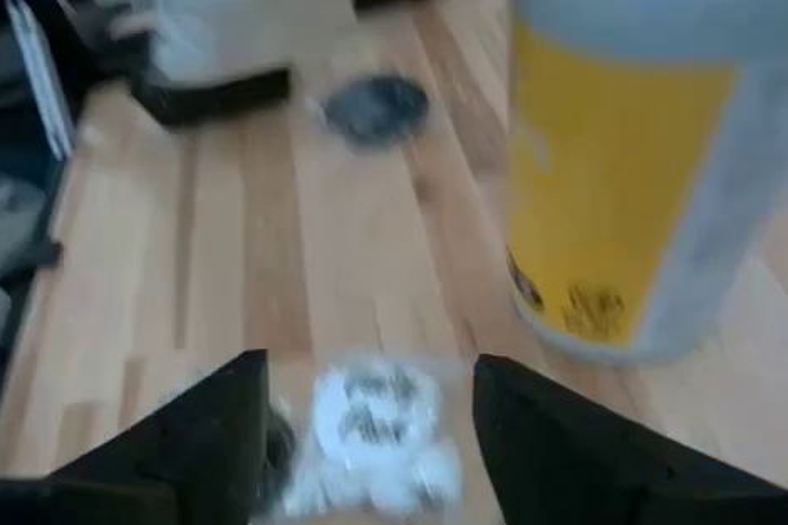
[request] I want to know how far the printed sachet located at [373, 418] is from the camera. [centimetres] Format: JSON
[reply] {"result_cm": 28.1}
[request] Is the printed sachet located at [373, 418] to the gripper's left or to its right? Format: JSON
[reply] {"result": "right"}
